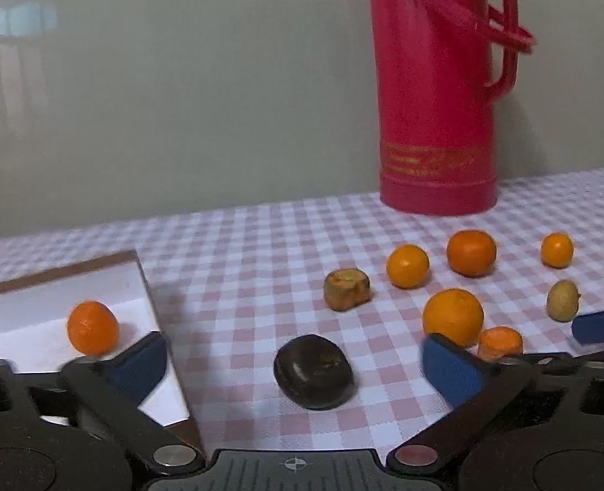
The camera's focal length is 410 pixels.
Q1. depth from camera for the spot at pixel [178, 131]
[centimeters] Number only.
A1. 53.5

Q2. Camera-wise, the spot at pixel [115, 289] or the spot at pixel [268, 216], which is closer?
A2. spot at pixel [115, 289]

Q3. Let me check the distance from the spot at pixel [268, 216] to the spot at pixel [178, 131]. [centimeters] Number only.
A3. 18.3

Q4. Depth to the spot at pixel [563, 90], please. [centimeters] Number only.
A4. 54.4

Q5. Out of the spot at pixel [463, 280] and the spot at pixel [537, 335], which one is the farther away?
A5. spot at pixel [463, 280]

Q6. Would you say the spot at pixel [401, 335] lies more than 11 centimeters from where the camera is? True or false?
A6. true

